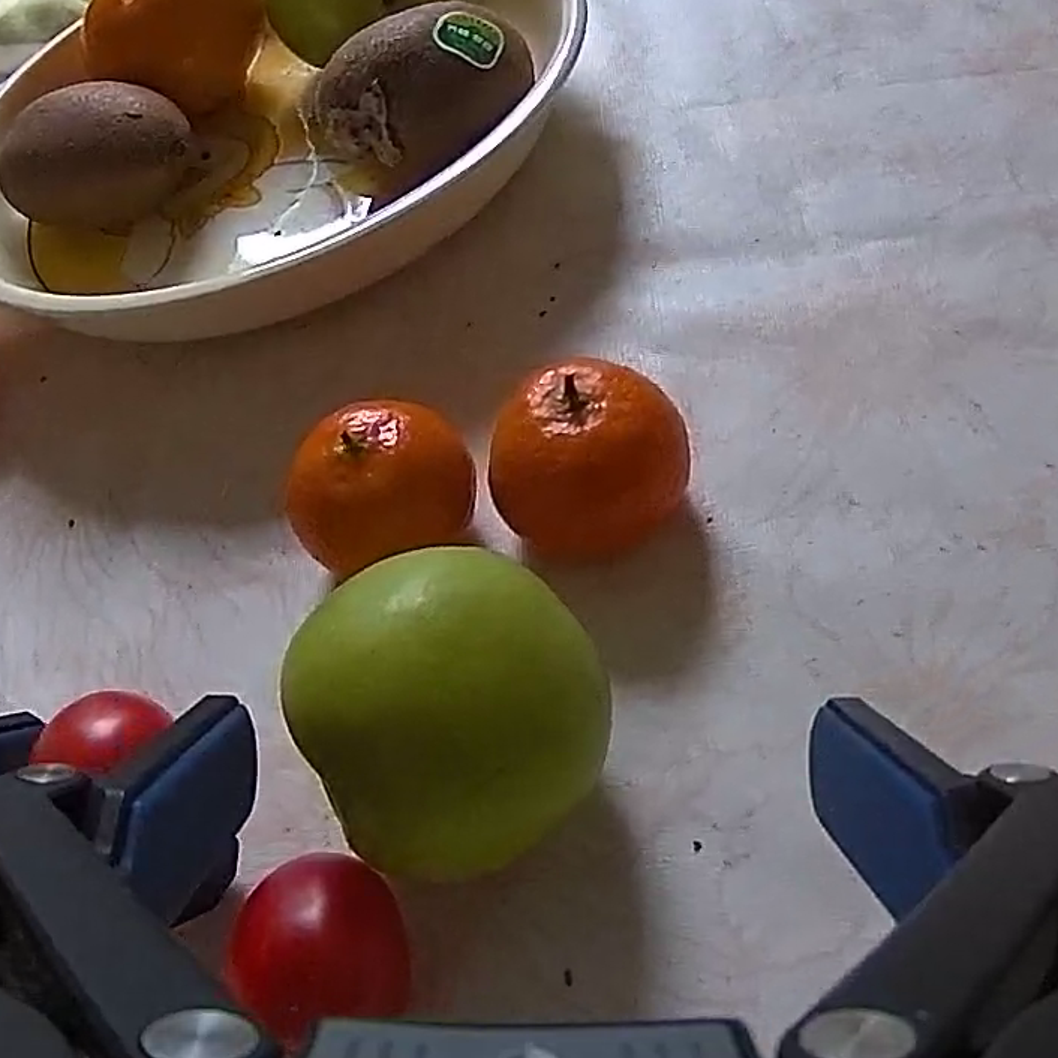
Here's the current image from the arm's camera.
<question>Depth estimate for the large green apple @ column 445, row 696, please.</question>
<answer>16.0 centimeters</answer>
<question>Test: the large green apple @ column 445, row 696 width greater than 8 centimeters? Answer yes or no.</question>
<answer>no</answer>
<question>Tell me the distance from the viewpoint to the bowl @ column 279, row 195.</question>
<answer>31.0 centimeters</answer>
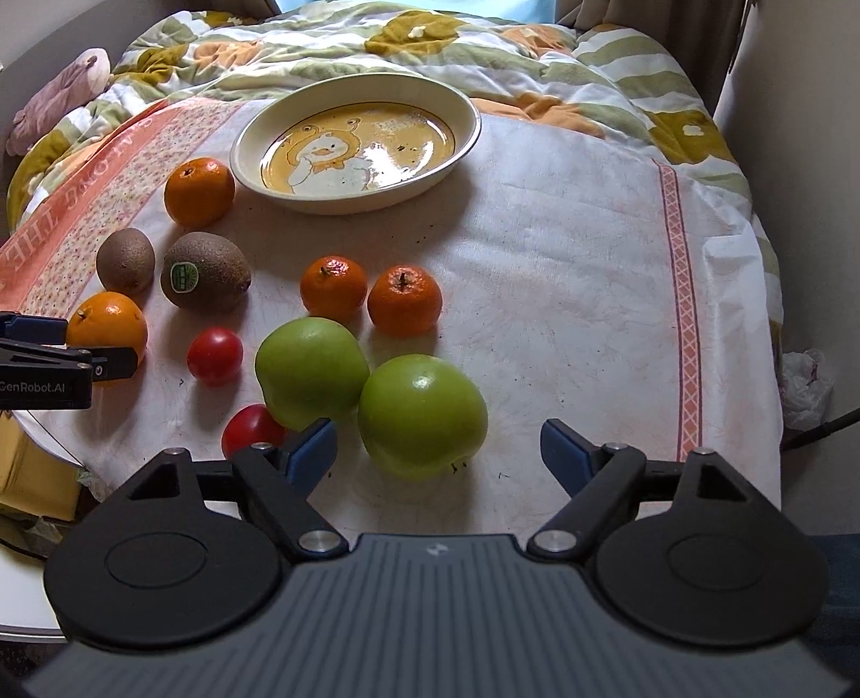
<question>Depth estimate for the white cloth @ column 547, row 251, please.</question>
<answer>25.6 centimeters</answer>
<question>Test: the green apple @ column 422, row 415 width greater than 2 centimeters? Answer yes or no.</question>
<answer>yes</answer>
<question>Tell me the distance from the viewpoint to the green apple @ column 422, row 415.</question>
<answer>15.3 centimeters</answer>
